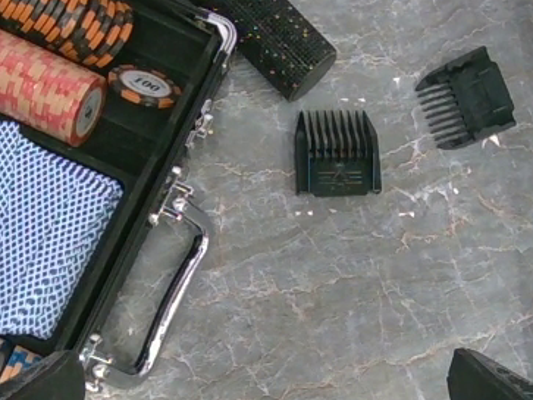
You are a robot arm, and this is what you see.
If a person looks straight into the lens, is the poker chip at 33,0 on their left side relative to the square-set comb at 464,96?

no

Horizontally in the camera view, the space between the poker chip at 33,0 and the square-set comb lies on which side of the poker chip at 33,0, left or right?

right

